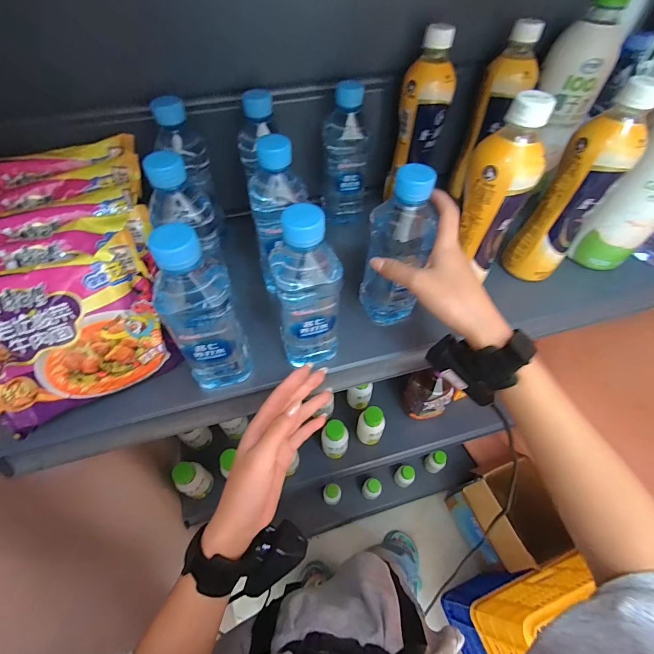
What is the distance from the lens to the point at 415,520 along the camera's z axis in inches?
50.39

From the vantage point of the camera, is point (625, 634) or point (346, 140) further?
point (346, 140)

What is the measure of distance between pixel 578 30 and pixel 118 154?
0.579m

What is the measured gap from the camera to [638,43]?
1.520 ft

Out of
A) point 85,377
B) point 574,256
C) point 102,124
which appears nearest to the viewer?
point 85,377

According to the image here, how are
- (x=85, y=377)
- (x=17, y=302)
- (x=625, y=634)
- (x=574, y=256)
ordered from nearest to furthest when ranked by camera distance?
(x=625, y=634), (x=17, y=302), (x=85, y=377), (x=574, y=256)

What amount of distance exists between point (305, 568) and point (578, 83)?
1.417 meters

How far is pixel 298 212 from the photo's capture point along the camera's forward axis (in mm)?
249

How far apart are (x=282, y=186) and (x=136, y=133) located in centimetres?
23.7

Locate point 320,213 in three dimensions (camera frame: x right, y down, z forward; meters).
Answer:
(-0.005, -0.084, 0.252)

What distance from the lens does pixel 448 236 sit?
298 mm

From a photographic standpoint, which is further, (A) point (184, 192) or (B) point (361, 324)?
(B) point (361, 324)

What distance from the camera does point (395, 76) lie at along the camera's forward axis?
443 mm

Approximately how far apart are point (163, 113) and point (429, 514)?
4.653 feet

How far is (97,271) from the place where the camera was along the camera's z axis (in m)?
0.293

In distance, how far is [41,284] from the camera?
28.1cm

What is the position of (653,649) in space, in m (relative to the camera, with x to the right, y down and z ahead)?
(0.185, 0.183, 0.194)

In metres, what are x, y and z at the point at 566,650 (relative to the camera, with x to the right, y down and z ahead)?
(0.153, 0.207, 0.218)

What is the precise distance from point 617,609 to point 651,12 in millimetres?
702

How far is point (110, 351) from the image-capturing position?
12.26 inches

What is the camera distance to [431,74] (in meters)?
0.399

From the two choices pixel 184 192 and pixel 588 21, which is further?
pixel 588 21

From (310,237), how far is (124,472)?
0.536 m
